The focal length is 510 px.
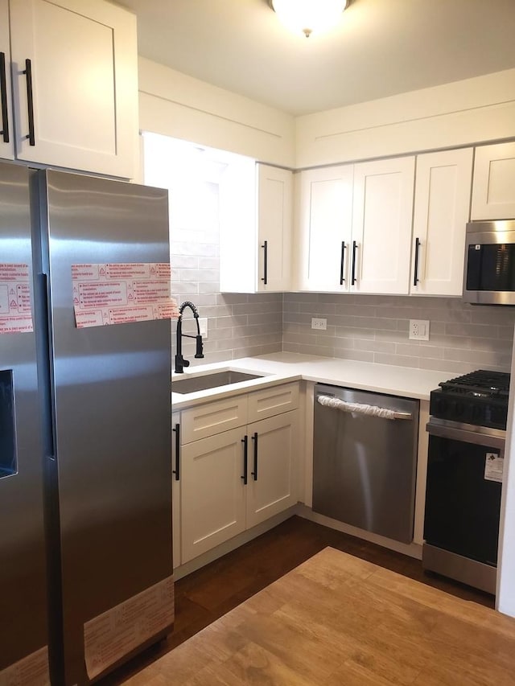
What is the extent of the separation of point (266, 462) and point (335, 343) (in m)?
1.03

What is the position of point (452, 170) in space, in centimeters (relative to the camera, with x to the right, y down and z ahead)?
(98, -87, 259)

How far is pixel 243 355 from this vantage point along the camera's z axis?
3.39 metres

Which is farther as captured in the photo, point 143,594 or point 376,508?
point 376,508

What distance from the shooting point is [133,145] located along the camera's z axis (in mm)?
1929

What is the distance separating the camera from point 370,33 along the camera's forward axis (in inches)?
78.1

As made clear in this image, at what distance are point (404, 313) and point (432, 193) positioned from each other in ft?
2.47

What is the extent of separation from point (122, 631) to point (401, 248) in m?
2.22

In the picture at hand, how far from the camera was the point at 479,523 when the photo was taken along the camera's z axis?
233 cm

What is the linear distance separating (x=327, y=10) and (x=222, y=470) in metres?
1.98

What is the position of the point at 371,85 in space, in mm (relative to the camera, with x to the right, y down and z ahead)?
(570, -1289, 2568)

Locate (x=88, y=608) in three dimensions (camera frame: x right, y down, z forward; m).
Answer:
(-0.57, 0.89, 1.72)

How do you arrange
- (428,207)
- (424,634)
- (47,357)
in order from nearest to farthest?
(424,634), (47,357), (428,207)

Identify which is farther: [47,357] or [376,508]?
[376,508]

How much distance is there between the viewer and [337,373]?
2920 millimetres

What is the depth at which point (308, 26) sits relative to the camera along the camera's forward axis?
6.09 ft

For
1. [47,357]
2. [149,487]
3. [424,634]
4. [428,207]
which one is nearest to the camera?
[424,634]

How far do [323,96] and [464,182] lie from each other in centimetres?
87

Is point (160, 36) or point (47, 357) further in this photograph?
point (160, 36)

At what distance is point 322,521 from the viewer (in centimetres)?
303

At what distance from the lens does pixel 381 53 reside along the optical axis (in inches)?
85.8

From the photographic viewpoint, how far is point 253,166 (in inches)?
116

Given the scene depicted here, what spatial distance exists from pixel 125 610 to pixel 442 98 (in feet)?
8.83
